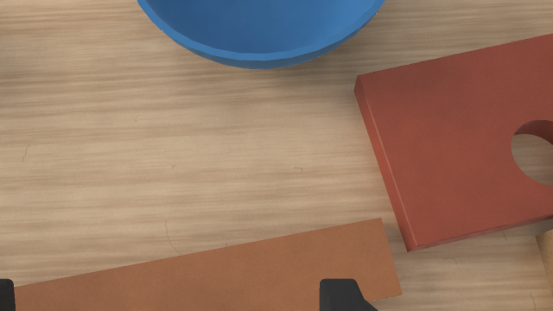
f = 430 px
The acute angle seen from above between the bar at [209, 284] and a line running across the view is 10°.
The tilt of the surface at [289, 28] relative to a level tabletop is 0°.
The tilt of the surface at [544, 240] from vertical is 0°.
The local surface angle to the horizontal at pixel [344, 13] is 41°.
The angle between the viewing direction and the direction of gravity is 22°.
